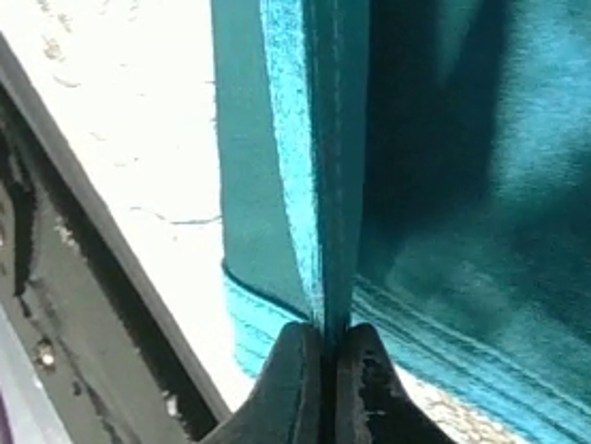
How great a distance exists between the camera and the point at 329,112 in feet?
0.45

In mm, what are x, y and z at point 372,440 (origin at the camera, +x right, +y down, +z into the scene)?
(8, 22, 93)

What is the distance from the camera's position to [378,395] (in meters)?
0.11

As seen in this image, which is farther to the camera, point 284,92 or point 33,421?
point 33,421

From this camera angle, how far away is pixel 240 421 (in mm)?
100

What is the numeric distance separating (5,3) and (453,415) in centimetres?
22.4

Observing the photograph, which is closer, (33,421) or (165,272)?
(165,272)

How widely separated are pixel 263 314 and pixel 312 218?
0.229ft

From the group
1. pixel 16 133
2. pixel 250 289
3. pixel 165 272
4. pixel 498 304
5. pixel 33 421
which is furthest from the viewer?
pixel 33 421

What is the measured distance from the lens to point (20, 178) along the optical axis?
1.150ft

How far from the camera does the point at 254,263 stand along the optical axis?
207mm

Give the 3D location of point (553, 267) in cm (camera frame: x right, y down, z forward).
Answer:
(3.8, 0.7, 13.5)

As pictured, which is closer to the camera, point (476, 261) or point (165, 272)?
point (476, 261)

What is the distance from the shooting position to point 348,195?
142 millimetres

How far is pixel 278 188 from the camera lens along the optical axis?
0.19 meters

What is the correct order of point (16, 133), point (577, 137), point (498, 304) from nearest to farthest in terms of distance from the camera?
point (577, 137) → point (498, 304) → point (16, 133)

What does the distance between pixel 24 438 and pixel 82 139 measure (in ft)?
0.86

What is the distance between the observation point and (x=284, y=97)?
0.474ft

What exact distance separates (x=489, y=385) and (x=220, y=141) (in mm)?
85

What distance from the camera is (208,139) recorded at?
8.73 inches

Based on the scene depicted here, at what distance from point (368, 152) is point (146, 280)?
14.2 cm

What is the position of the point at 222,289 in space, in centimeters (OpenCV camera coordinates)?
(-1.7, 1.6, 22.0)
